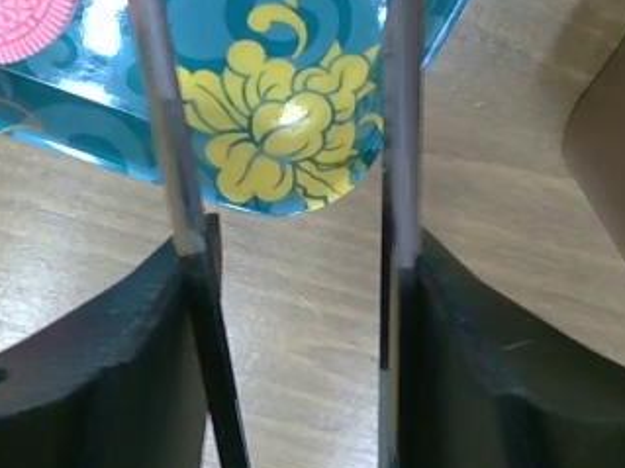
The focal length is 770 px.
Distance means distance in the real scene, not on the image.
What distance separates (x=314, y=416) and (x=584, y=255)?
9.9 centimetres

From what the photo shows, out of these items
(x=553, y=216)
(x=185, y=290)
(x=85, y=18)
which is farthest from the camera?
(x=553, y=216)

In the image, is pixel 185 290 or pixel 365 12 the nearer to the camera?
pixel 185 290

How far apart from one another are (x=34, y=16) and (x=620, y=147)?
0.130 metres

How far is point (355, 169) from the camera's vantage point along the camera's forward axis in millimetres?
176

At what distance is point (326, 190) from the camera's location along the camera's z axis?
0.180 metres

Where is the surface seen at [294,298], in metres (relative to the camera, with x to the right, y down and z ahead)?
(-0.005, 0.018, 0.222)

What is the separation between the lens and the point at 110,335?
8.9cm

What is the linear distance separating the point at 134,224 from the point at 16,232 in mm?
32

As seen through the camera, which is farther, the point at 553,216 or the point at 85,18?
the point at 553,216

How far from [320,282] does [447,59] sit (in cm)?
7.4

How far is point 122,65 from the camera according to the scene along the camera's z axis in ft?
0.562

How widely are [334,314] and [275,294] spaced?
0.062 ft

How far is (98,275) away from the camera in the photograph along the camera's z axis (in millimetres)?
213

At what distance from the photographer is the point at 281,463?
0.877 feet

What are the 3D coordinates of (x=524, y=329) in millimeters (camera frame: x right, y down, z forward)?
(24, 11, 90)

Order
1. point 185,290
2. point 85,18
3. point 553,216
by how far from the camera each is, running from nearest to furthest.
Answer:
point 185,290 < point 85,18 < point 553,216

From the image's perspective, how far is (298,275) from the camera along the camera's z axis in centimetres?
21.7

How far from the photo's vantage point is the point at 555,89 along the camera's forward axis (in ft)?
0.609

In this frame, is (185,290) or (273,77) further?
(273,77)

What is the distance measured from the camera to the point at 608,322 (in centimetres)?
23.4

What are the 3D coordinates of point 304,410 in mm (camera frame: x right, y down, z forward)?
(-3, 57, 251)

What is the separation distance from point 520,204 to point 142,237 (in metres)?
0.102
